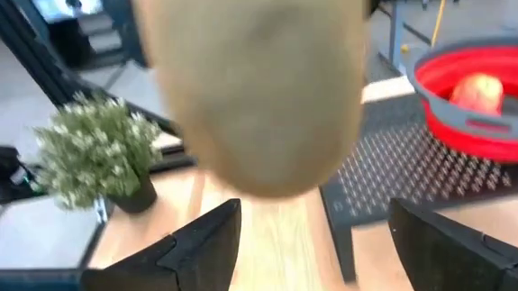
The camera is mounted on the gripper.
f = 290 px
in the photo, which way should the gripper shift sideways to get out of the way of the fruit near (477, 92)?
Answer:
left
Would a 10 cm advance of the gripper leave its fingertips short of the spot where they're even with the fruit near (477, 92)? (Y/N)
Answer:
Y
